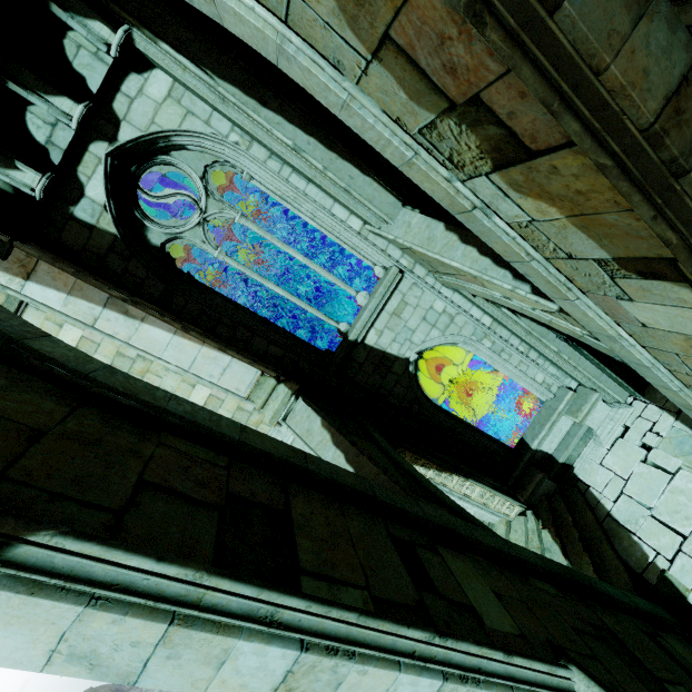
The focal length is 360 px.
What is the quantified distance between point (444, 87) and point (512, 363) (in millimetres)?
8010

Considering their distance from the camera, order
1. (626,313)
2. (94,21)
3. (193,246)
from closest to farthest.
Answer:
(626,313) → (94,21) → (193,246)

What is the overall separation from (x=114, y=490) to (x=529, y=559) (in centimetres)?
575

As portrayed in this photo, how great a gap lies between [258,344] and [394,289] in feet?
10.4

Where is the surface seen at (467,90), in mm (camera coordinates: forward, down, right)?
(2360, -1706, 815)

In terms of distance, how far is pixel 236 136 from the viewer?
631cm

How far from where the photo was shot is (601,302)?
413cm

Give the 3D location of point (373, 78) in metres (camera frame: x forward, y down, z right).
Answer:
(2.81, -2.12, 0.22)

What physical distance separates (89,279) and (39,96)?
2636 millimetres

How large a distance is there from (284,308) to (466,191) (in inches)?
210

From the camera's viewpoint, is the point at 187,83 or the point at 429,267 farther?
the point at 429,267

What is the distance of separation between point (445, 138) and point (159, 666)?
4.15 meters

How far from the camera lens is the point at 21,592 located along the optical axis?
5.75 feet

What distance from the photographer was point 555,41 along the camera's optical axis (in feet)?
6.01

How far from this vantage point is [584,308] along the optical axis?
14.5 feet

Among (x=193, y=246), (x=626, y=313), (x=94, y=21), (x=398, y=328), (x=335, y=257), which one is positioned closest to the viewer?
(x=626, y=313)

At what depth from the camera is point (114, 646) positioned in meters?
1.94

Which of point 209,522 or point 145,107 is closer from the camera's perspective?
point 209,522

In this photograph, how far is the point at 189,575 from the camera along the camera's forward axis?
2.14m

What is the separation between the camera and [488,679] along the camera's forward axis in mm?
2956

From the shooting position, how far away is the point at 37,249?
19.4 feet

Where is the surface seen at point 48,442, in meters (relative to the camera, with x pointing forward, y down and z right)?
(2.49, 0.66, -2.06)

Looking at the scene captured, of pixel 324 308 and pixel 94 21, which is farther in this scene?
pixel 324 308
